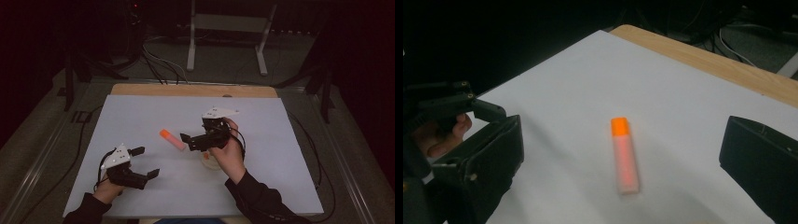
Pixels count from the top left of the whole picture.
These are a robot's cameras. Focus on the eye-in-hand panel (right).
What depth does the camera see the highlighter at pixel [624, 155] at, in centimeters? The camera is separated from the highlighter at pixel [624, 155] by 27.3 cm.
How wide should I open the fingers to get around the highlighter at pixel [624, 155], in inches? The true width of the highlighter at pixel [624, 155] is 1.0 in.
